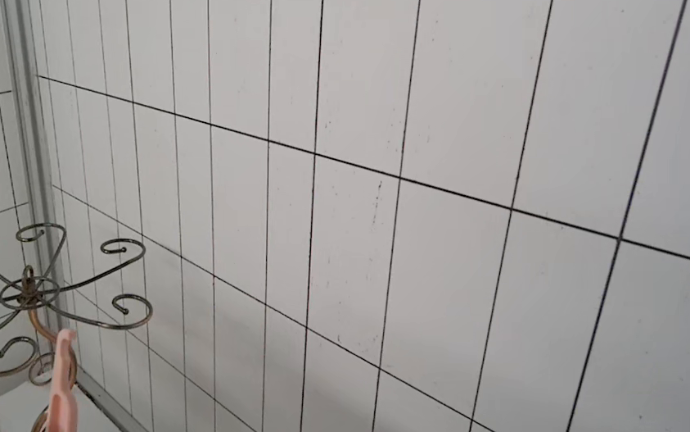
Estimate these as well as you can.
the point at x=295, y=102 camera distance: 463 millimeters
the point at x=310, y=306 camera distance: 517 millimeters
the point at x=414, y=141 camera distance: 409 millimeters
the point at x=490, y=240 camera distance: 397 millimeters
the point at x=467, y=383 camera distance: 439 millimeters
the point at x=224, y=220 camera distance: 560 millimeters
